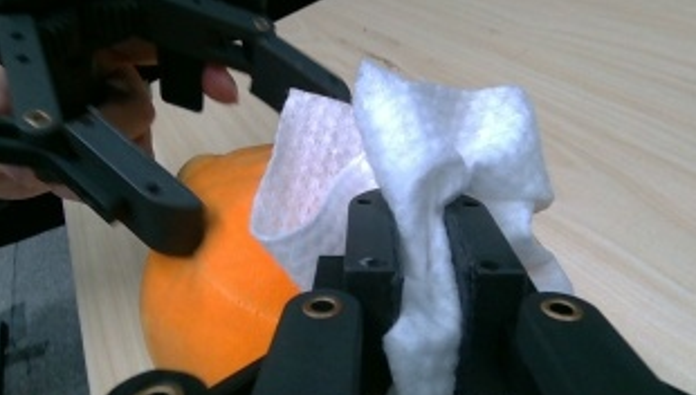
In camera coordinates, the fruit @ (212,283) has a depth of 5 in.
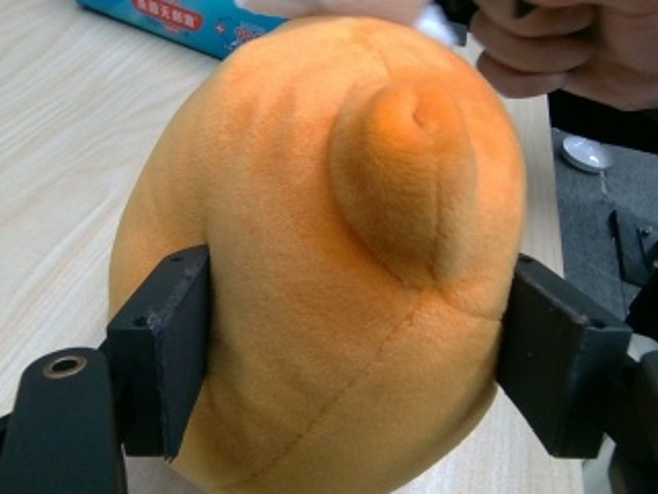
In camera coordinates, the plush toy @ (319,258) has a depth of 3 in.
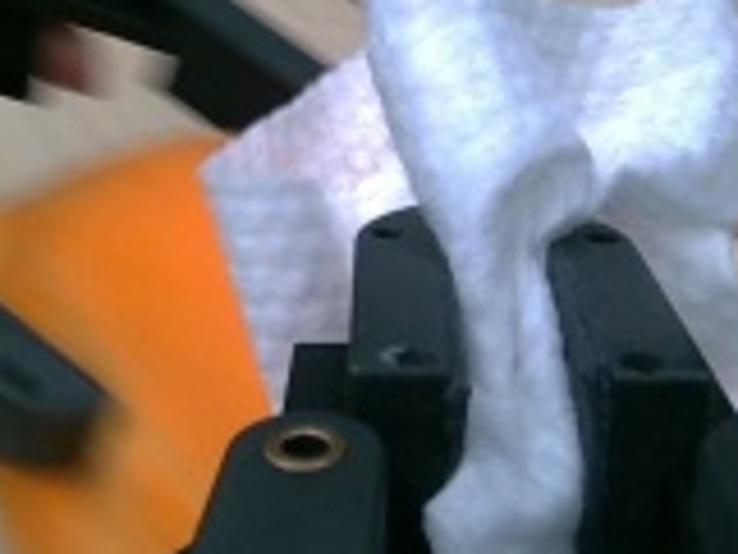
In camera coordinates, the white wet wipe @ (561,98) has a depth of 4 in.
